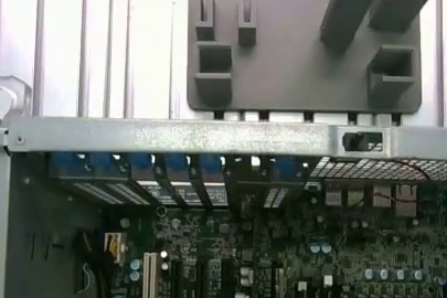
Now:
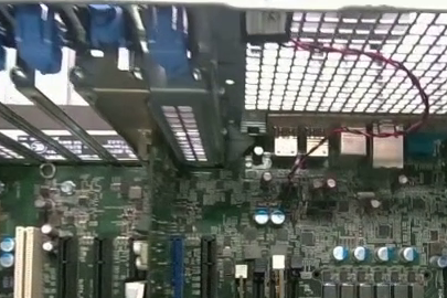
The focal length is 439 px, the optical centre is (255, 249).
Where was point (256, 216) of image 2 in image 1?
[311, 247]
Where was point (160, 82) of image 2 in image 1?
[276, 177]
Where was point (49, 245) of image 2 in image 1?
[165, 266]
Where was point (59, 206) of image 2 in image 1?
[169, 237]
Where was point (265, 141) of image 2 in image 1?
[319, 194]
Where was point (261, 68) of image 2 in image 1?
[327, 162]
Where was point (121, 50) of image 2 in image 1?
[254, 159]
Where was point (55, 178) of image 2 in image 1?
[167, 217]
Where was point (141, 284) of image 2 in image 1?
[247, 295]
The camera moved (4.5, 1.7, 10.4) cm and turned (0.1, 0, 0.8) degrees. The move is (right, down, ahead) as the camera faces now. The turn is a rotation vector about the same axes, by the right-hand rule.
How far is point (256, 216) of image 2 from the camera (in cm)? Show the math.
Same point in image 1: (311, 247)
Lens distortion: small
Without the rotation = (311, 247) rotated by (-0.1, 0, -0.8) degrees = (311, 247)
Disparity in x = 311 - 256 = 55 px
Pixels from centre = 311 - 255 = 56 px
Depth = (focal length × move right - pixels from centre × move ahead) / disparity = (439 × 4.5 - 56 × 10.4) / 55 = (1975.5 - 582.4) / 55 = 1393.1 / 55 = 25.3 cm
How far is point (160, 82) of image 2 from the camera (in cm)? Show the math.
Same point in image 1: (276, 177)
Lens distortion: small
Without the rotation = (276, 177) rotated by (-0.1, 0, -0.8) degrees = (275, 178)
Disparity in x = 275 - 160 = 115 px
Pixels from centre = 275 - 255 = 20 px
Depth = (focal length × move right - pixels from centre × move ahead) / disparity = (439 × 4.5 - 20 × 10.4) / 115 = (1975.5 - 208) / 115 = 1767.5 / 115 = 15.4 cm
